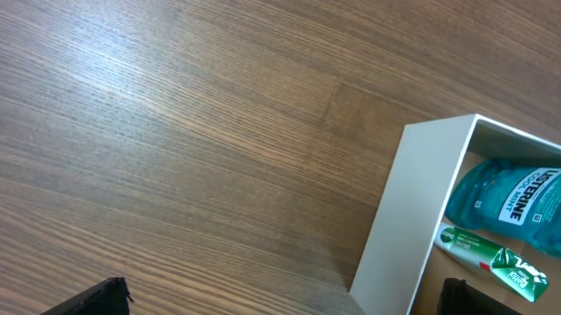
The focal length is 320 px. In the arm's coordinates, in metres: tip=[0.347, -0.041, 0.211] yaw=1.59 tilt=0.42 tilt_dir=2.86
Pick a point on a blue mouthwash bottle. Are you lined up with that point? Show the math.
Blue mouthwash bottle: at (536, 204)
Going straight down, the gripper lands at: (252, 202)
Offset right in the image ≈ 0.209 m
Offset up in the image ≈ 0.010 m
Image right, in the arm's axes = (cos(yaw), sin(yaw)) = (cos(1.59), sin(1.59)) = (-0.019, 1.000)
Image up, in the arm's axes = (-sin(yaw), cos(yaw)) = (-1.000, -0.019)
Move = offset right * image right + offset up * image up = 0.209 * (-0.019, 1.000) + 0.010 * (-1.000, -0.019) = (-0.014, 0.209) m
Target = tip + move = (0.347, -0.041) + (-0.014, 0.209) = (0.333, 0.168) m
Distance to move = sqrt((-0.014)^2 + 0.209^2) = 0.209 m
Lined up (within 0.02 m)? 0.209 >= 0.02, so no
